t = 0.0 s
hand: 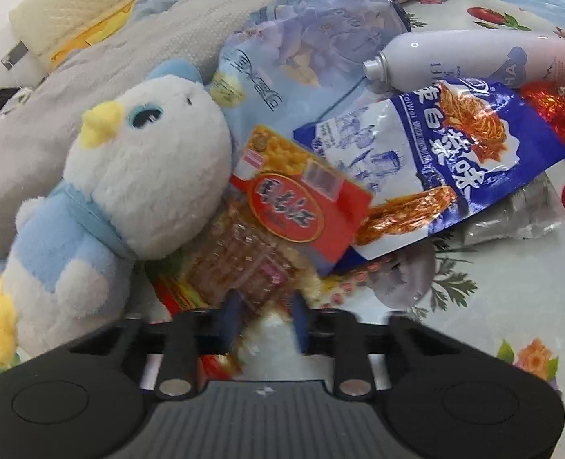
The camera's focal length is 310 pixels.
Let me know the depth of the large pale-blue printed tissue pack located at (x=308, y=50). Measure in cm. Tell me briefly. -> Looks like 22.6cm.
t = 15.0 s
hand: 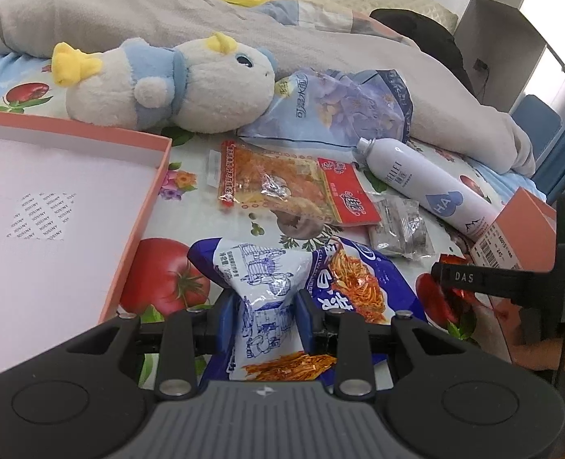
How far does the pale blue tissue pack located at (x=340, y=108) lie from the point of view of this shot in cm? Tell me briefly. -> 37.9cm, roughly.
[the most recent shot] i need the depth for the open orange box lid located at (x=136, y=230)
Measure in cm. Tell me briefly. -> Maybe 17.4cm.
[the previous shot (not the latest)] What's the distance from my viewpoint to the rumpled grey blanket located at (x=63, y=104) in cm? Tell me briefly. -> Maybe 31.1cm.
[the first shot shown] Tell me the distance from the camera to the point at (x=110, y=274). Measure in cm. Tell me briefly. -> The point at (x=110, y=274) sits about 15.1cm away.
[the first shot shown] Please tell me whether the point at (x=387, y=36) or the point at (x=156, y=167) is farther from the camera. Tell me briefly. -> Looks like the point at (x=387, y=36).
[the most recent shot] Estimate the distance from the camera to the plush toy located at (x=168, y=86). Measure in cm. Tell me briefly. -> I'd say 24.3cm.
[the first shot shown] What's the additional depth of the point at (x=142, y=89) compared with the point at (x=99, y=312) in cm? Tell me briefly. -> About 2.9cm further away.
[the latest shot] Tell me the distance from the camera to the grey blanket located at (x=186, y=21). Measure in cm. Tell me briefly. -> Around 41.4cm.
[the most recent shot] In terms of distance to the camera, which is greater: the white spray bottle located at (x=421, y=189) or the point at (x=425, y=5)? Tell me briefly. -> Probably the point at (x=425, y=5).
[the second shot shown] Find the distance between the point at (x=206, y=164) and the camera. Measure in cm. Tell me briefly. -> About 29.3cm.
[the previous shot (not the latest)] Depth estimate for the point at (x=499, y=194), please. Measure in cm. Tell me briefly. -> Estimated at 14.2cm.
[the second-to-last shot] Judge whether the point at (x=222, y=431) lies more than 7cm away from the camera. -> No
